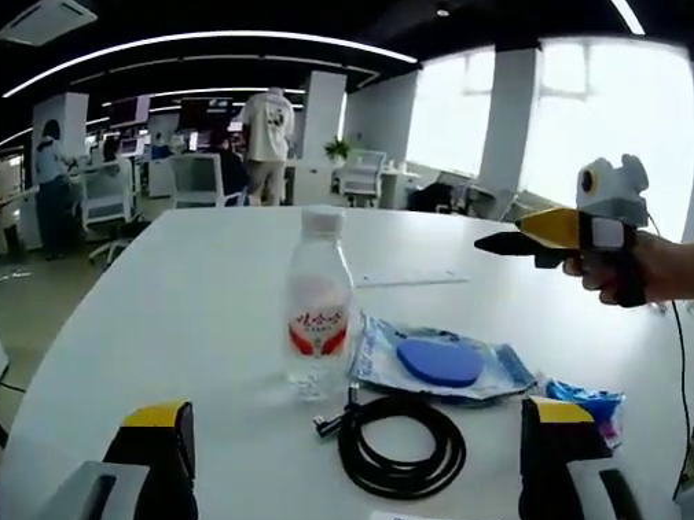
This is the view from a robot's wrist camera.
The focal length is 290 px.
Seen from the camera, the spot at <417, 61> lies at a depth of 372 centimeters.
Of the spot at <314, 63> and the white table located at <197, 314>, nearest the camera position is the white table located at <197, 314>.
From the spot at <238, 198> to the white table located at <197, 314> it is 204 centimeters.
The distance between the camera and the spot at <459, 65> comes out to 312 centimeters.
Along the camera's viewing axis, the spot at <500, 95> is 254 centimeters out.
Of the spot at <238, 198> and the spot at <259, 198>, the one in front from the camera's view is the spot at <238, 198>.
